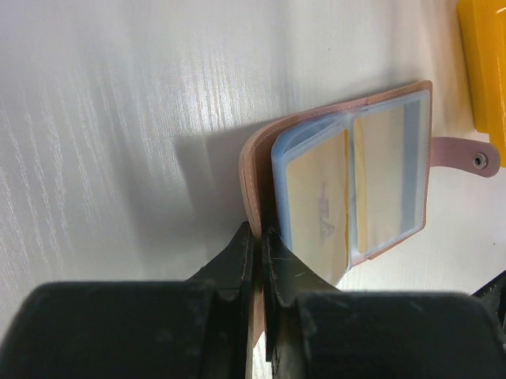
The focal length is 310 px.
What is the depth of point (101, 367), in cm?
2.9
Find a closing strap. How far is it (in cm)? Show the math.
Position in the image: (466, 155)
Edge pixels: (462, 169), (468, 139)
Size in pixels = √((468 - 462)² + (169 - 139)²) = 31 px
Real size ≈ 1.9 cm
Depth = focal length × real size / size in pixels = 310 × 1.9 / 31 = 19.0 cm
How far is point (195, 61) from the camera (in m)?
0.117
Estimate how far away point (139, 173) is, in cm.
11.7
